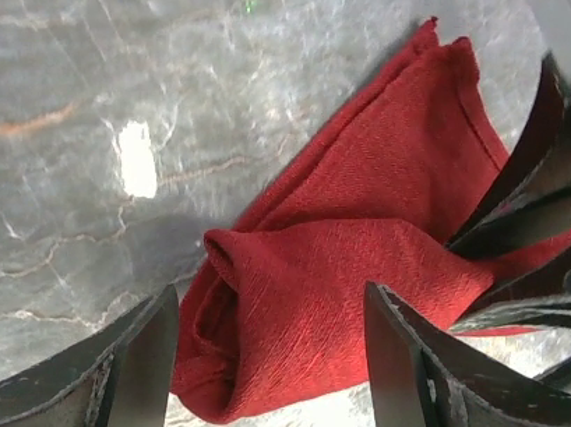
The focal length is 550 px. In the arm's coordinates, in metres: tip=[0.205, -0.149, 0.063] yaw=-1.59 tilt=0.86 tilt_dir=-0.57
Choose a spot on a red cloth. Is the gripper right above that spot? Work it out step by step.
Red cloth: at (369, 201)
Where the gripper would land: (188, 259)
Gap right in the picture ≈ 0.080 m
Gap up in the picture ≈ 0.017 m
Picture right, in the arm's axes = (cos(yaw), sin(yaw)) = (cos(-1.59), sin(-1.59)) = (-0.019, -1.000)
Picture up, in the arm's axes = (-sin(yaw), cos(yaw)) = (1.000, -0.019)
Move = gap right × picture right + gap up × picture up = 0.080 × (-0.019, -1.000) + 0.017 × (1.000, -0.019) = (0.015, -0.080) m
Target = tip + move = (0.205, -0.149) + (0.015, -0.080) = (0.220, -0.229) m
Length of the move = √(0.015² + (-0.080)²) = 0.081 m
Lined up (within 0.02 m)? 0.081 ≥ 0.02, so no
